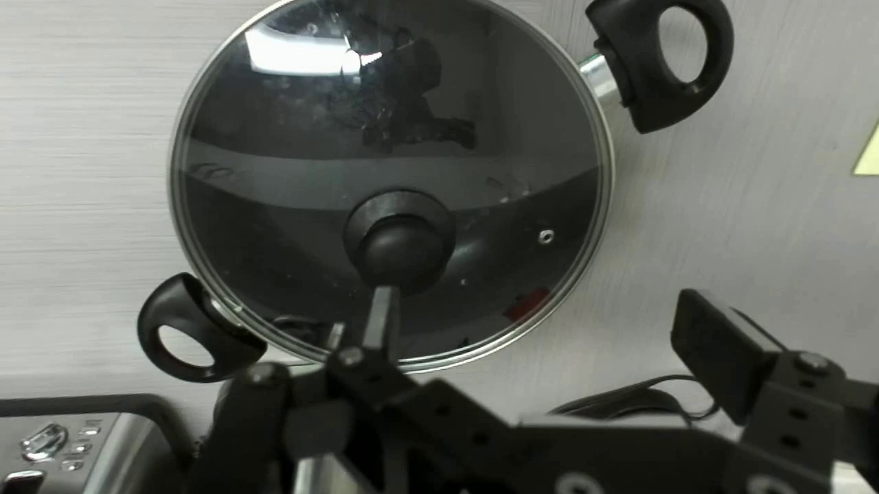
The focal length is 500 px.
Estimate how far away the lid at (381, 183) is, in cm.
26.5
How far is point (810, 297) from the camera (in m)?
0.467
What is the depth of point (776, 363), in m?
0.115
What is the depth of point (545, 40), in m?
0.236
